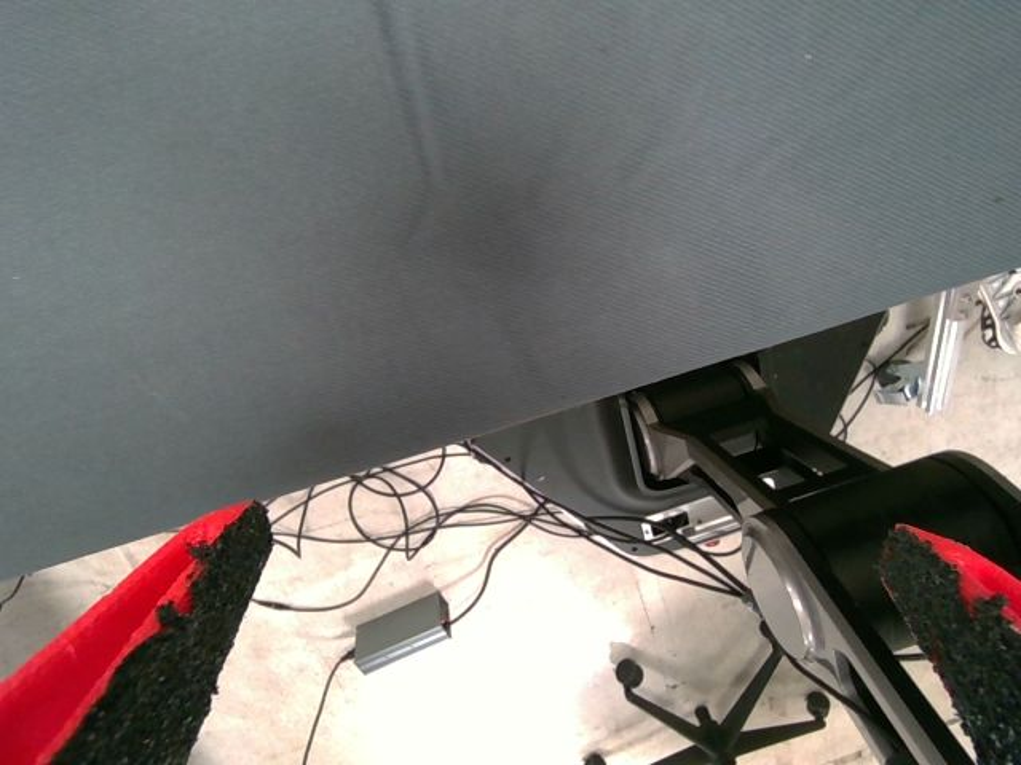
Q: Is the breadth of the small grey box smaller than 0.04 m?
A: no
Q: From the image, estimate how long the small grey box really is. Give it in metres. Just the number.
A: 0.20
